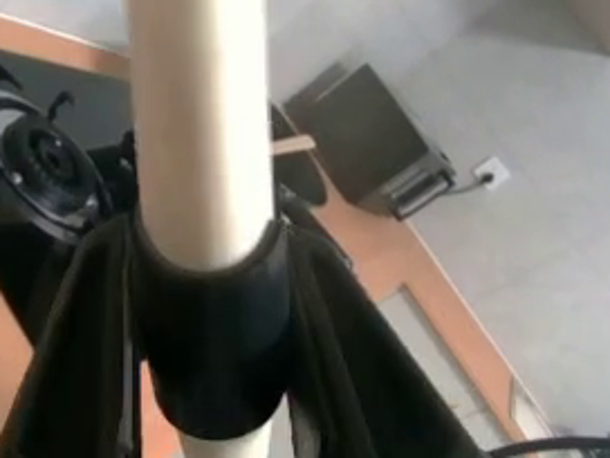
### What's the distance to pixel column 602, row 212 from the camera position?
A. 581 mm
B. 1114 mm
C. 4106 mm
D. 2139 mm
D. 2139 mm

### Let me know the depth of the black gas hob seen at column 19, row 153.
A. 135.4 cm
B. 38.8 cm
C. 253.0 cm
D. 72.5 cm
D. 72.5 cm

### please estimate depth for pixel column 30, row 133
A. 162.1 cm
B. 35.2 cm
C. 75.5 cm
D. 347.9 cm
C. 75.5 cm

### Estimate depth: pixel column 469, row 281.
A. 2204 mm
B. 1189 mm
A. 2204 mm

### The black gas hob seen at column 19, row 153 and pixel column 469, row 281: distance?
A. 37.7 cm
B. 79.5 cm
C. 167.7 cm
C. 167.7 cm

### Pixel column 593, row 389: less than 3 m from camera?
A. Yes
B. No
A. Yes

